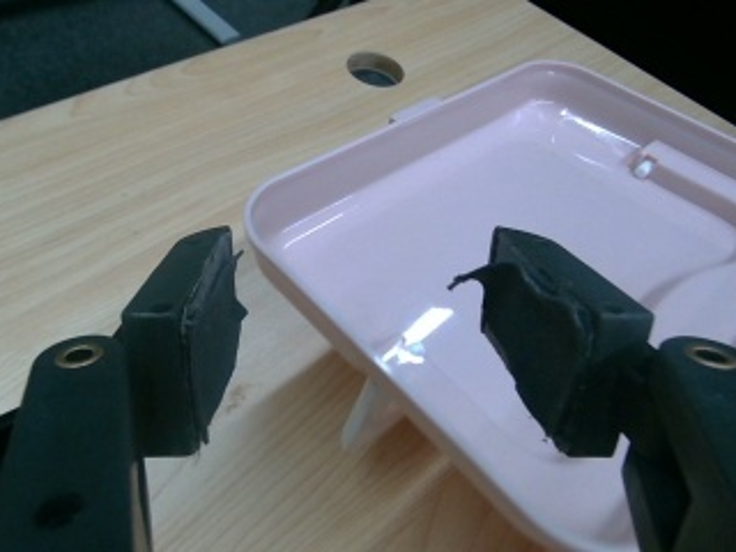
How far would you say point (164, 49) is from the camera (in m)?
1.412

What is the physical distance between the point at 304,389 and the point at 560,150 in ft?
0.626

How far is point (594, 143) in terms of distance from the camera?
0.292m

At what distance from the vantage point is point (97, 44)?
4.467ft

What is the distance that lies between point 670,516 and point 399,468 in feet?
0.604

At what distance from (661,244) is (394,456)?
167 millimetres

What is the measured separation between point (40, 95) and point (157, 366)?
4.843 ft

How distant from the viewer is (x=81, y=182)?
28.9cm

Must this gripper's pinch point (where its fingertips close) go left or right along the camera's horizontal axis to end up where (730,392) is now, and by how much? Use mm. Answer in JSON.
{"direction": "right", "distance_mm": 47}

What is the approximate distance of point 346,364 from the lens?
26.3 cm

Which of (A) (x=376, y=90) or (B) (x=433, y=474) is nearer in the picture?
(B) (x=433, y=474)

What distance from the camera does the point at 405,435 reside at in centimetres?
24.9

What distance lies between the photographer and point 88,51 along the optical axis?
1338mm

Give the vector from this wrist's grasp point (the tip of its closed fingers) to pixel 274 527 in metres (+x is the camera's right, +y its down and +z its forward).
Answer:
(-0.040, 0.101, 0.097)

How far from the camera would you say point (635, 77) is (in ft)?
1.673

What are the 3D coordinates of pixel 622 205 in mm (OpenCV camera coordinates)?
(131, -36, 270)

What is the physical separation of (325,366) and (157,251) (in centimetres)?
11.6

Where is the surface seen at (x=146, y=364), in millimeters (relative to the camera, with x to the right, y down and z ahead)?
(-35, 14, 75)

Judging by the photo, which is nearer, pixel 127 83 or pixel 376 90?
pixel 127 83

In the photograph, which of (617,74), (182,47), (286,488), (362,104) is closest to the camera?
(286,488)

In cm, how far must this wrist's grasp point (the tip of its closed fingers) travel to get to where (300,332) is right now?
16.0

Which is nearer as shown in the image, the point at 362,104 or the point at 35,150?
the point at 35,150

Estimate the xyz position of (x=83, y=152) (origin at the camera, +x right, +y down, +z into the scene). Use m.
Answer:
(-0.182, -0.079, 0.303)

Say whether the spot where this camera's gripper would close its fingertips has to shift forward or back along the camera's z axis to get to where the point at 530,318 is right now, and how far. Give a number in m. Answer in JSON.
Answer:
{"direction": "back", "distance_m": 0.021}

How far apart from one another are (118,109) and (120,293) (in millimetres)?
152

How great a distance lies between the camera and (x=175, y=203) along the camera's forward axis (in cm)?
29.7

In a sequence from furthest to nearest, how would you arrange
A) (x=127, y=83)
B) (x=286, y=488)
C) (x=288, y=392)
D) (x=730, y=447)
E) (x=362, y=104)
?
(x=362, y=104) → (x=127, y=83) → (x=288, y=392) → (x=286, y=488) → (x=730, y=447)
